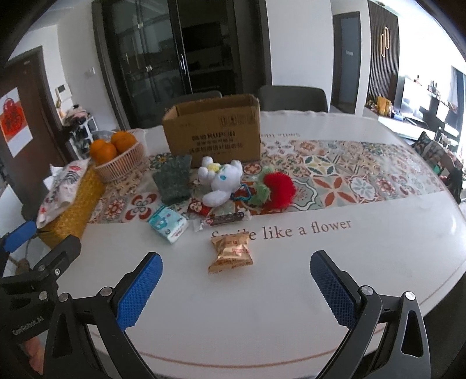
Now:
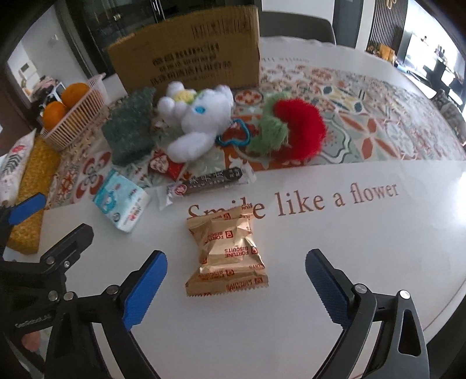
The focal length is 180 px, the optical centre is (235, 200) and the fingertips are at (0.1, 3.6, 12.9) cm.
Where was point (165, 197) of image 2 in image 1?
[199, 225]
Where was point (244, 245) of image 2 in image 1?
[242, 248]
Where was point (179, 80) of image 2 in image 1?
[209, 155]
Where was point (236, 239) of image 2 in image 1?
[238, 245]
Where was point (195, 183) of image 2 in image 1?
[217, 218]
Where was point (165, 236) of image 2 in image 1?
[197, 245]
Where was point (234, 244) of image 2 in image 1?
[237, 247]
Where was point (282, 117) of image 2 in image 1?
[267, 184]
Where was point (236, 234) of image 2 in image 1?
[238, 242]
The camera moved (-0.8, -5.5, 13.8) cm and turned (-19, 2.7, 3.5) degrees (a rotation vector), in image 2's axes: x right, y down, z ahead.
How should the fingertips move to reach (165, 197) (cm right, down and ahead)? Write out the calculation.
Match in image 1: (199, 225)
Lens distortion: small
Without the rotation = (199, 225) rotated by (19, -2.7, -3.5) degrees = (189, 167)
Disparity in y = 167 - 197 = -30 px
Pixels from centre = 167 - 200 = -33 px
Depth = (focal length * move down - pixels from centre * move ahead) / disparity = (180 * (-5.5) - (-33) * 13.8) / (-30) = (-990 - (-455.4)) / (-30) = -534.6 / (-30) = 17.8 cm
Right of the camera ~ -7.3 cm
Down from the camera ~ -0.4 cm
From the fingertips = (right, down, depth) - fingertips = (-7.3, -0.4, 17.8) - (0.1, 3.6, 12.9) = (-7.4, -4.0, 4.9) cm
If I closed now, would that point be between the fingertips? no
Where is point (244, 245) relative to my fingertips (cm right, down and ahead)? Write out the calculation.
Match in image 1: (242, 248)
Lens distortion: small
Without the rotation = (242, 248) rotated by (19, -2.7, -3.5) degrees = (234, 187)
Disparity in y = 187 - 245 = -58 px
Pixels from centre = 187 - 200 = -13 px
Depth = (focal length * move down - pixels from centre * move ahead) / disparity = (180 * (-5.5) - (-13) * 13.8) / (-58) = (-990 - (-179.4)) / (-58) = -810.6 / (-58) = 14.0 cm
Right of the camera = (x - centre x) * depth / focal length = (244 - 235) * 14.0 / 180 = 0.7 cm
Down from the camera = (y - centre y) * depth / focal length = (245 - 200) * 14.0 / 180 = 3.5 cm
From the fingertips = (right, down, depth) - fingertips = (0.7, 3.5, 14.0) - (0.1, 3.6, 12.9) = (0.6, -0.1, 1.1) cm
If I closed now, would that point be between the fingertips? maybe
